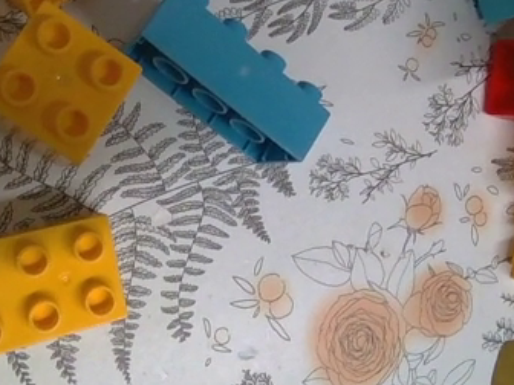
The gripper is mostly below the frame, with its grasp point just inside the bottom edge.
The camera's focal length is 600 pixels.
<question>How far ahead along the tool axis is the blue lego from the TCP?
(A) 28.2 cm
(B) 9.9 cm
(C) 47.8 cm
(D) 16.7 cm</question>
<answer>B</answer>
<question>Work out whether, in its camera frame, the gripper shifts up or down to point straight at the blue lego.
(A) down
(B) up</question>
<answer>B</answer>
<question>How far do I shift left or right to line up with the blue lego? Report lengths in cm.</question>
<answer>1.2 cm to the right</answer>
